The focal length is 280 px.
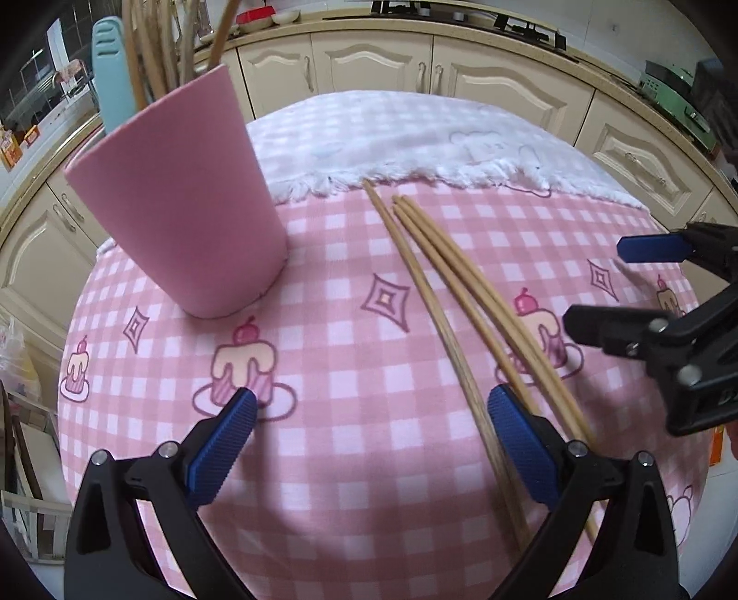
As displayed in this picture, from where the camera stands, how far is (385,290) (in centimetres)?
14.1

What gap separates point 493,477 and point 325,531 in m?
0.074

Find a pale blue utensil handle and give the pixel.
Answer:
(111, 69)

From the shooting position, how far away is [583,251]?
0.498ft

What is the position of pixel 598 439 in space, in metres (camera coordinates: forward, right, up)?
(0.098, 0.114, -0.066)

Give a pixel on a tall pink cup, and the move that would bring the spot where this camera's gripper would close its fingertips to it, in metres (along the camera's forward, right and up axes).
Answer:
[185,203], offset (-0.050, -0.067, 0.072)

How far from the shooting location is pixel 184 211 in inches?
3.24

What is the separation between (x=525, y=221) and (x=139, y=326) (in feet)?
0.857

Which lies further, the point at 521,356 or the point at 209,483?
the point at 521,356

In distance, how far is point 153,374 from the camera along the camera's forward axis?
0.121m

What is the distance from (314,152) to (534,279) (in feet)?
0.615

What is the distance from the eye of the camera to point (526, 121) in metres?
0.245

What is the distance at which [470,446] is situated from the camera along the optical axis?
0.105 m

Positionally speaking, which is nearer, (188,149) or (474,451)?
(188,149)

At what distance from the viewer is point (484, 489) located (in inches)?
3.73

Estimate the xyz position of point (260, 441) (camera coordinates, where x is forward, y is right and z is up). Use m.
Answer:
(0.108, -0.049, -0.058)

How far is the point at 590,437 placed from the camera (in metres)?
0.098

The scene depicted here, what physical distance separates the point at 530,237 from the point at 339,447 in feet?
0.528

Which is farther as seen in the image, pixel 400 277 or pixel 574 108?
pixel 574 108
